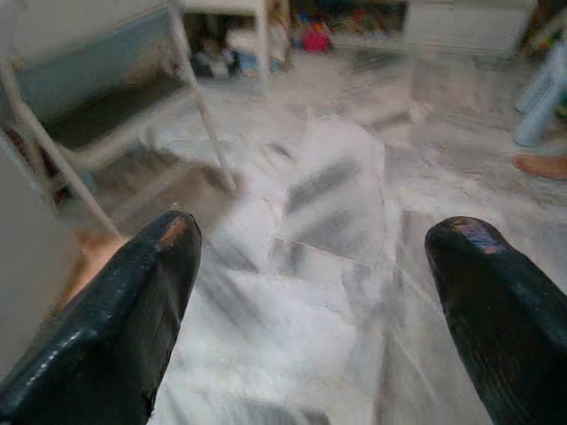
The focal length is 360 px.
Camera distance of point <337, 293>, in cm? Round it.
92
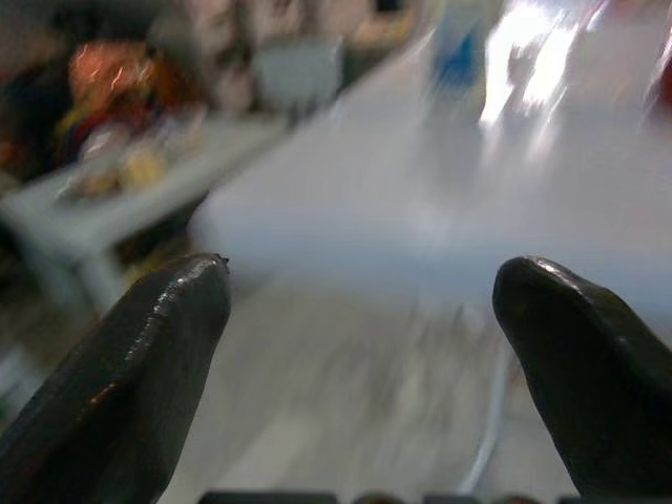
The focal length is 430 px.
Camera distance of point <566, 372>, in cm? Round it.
8
